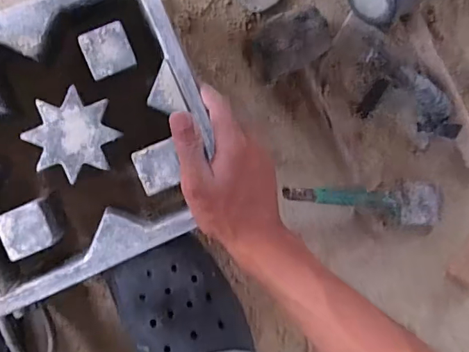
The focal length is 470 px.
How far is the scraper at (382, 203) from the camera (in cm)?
55.8
